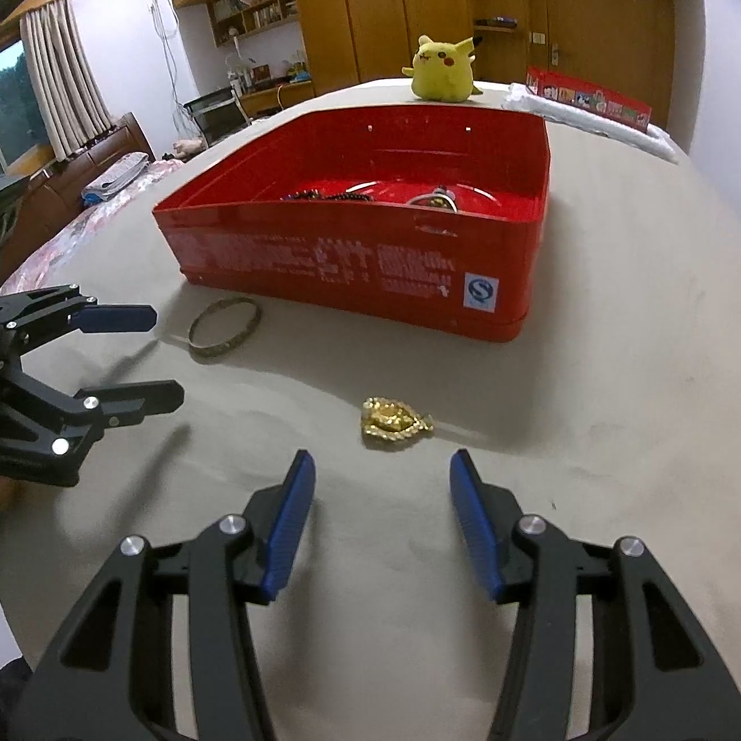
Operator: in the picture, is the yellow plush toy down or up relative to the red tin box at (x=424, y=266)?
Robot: up
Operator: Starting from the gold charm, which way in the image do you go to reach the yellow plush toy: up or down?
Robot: up
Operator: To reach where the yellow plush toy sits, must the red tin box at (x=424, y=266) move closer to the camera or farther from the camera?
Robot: farther
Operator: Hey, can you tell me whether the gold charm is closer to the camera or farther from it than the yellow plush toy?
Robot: closer
